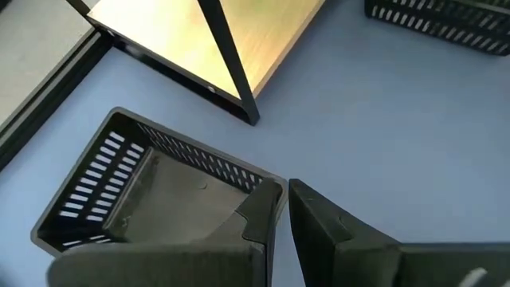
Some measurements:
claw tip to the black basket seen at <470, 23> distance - 0.229 meters
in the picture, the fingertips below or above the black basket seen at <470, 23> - below
